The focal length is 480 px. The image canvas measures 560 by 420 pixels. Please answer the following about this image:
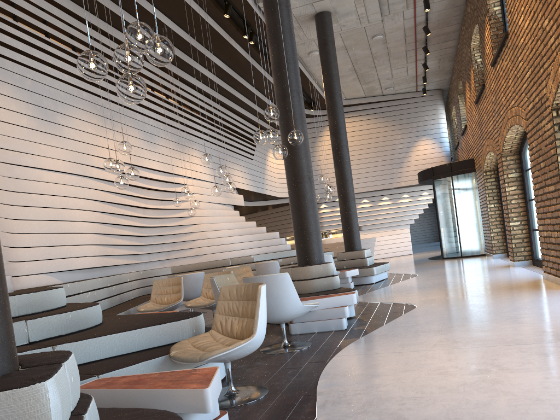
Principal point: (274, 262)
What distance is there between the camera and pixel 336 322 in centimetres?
535

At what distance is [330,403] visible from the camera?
2956 mm

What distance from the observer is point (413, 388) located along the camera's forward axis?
303 cm

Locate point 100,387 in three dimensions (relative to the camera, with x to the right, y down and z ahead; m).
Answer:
(-0.95, 0.69, 2.65)

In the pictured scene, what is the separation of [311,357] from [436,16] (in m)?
11.0

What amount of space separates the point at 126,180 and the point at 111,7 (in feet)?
14.1

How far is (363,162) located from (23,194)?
14.2m

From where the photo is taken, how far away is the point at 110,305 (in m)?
8.06

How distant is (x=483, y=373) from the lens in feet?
10.3

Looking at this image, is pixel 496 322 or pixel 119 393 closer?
pixel 119 393

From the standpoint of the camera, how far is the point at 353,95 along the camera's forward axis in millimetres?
17605

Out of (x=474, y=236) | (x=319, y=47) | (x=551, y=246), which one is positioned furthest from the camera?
(x=474, y=236)

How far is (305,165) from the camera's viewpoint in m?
6.48

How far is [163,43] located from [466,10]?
11.3 metres

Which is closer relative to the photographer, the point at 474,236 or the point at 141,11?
the point at 141,11

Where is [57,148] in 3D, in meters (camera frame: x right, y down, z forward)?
(-3.16, -1.65, 7.01)

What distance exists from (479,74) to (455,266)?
4705 millimetres

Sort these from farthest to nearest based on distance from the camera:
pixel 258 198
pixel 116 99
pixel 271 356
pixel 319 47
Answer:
pixel 258 198 → pixel 319 47 → pixel 116 99 → pixel 271 356

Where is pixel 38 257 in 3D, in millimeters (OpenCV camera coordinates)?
(-3143, -65, 6412)

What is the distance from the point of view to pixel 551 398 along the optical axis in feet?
8.40

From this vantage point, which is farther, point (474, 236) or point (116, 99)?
point (474, 236)

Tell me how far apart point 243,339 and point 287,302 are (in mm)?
1097

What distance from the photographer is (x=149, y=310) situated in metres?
6.93
